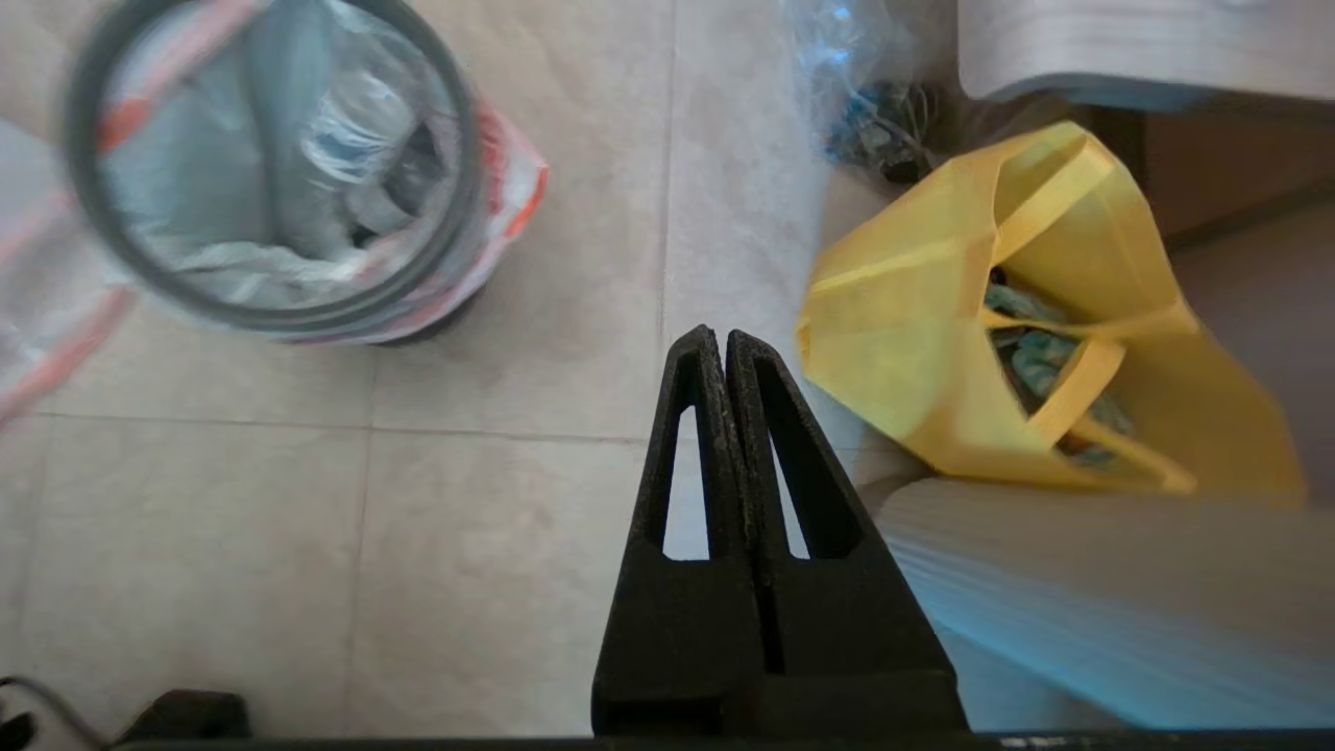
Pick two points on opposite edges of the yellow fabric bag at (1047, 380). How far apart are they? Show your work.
Real size ≈ 26.4 cm
Opposite edges: (923, 461), (1182, 293)
Size in pixels = sqrt((1182 - 923)^2 + (461 - 293)^2) = 309 px
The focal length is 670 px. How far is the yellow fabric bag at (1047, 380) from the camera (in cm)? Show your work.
Distance from the camera = focal length * real size / size in pixels = 670 * 26.4 / 309 = 57.2 cm
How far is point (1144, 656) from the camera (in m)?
0.336
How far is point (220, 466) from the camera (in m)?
0.676
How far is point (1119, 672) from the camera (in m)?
0.358
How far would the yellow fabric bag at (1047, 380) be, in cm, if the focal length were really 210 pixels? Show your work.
Distance from the camera = focal length * real size / size in pixels = 210 * 26.4 / 309 = 17.9 cm
